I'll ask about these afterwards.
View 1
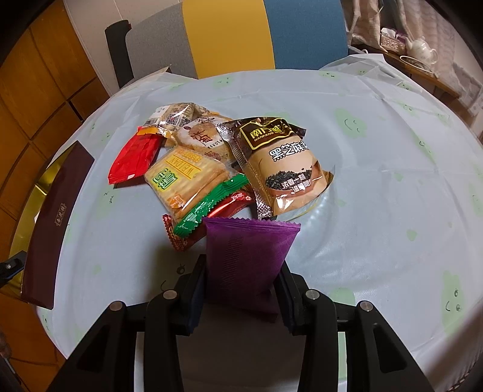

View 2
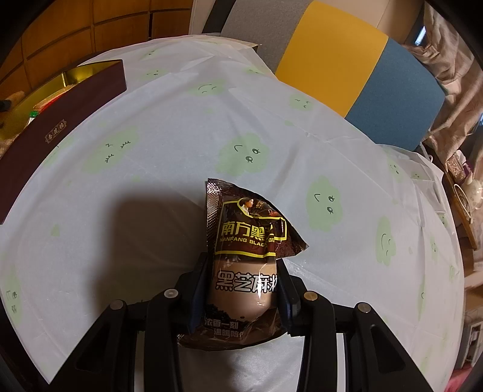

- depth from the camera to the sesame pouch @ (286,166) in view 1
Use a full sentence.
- The z-distance from the camera to the sesame pouch @ (286,166) in view 1 is 12.9cm.
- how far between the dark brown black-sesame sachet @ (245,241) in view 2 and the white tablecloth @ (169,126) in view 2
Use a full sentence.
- The estimated distance from the white tablecloth @ (169,126) in view 2 to the dark brown black-sesame sachet @ (245,241) in view 2 is 15.5cm.
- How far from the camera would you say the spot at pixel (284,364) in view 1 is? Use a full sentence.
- Along the camera's viewing axis, the spot at pixel (284,364) in view 1 is 8.4cm out.
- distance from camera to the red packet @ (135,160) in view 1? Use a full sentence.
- The camera is separated from the red packet @ (135,160) in view 1 by 17.7cm.
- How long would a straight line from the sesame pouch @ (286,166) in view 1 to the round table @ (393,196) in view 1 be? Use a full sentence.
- The actual distance between the sesame pouch @ (286,166) in view 1 and the round table @ (393,196) in view 1 is close to 11.0cm.
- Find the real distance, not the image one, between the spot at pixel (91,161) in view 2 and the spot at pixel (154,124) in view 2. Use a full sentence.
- The distance of the spot at pixel (91,161) in view 2 from the spot at pixel (154,124) in view 2 is about 8.2cm.
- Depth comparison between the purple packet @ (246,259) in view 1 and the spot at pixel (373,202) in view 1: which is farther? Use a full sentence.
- Measured from the camera, the farther of the purple packet @ (246,259) in view 1 and the spot at pixel (373,202) in view 1 is the spot at pixel (373,202) in view 1.
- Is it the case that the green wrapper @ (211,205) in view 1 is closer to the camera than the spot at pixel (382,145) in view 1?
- Yes
